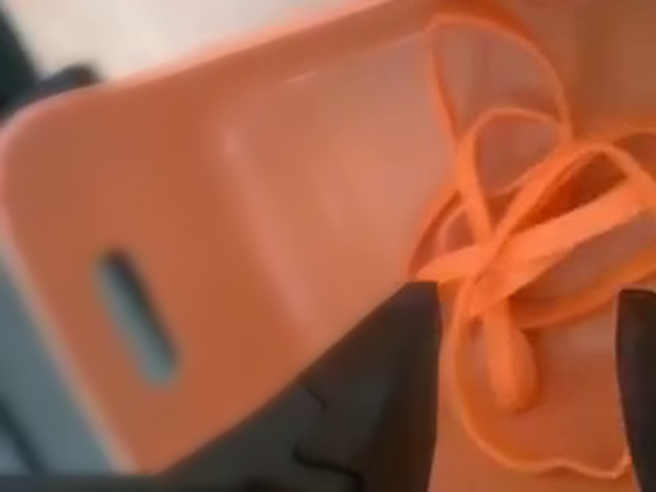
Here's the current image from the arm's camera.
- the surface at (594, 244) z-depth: 15.6 centimeters.
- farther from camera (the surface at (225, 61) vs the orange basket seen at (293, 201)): The orange basket seen at (293, 201).
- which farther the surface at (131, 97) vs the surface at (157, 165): The surface at (157, 165).
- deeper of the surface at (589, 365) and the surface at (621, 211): The surface at (589, 365).
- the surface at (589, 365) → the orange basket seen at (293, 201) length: 8.3 centimeters.
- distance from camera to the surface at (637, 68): 14.2 centimeters.
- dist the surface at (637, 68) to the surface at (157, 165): 10.8 centimeters.
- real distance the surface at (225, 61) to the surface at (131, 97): 2.1 centimeters.
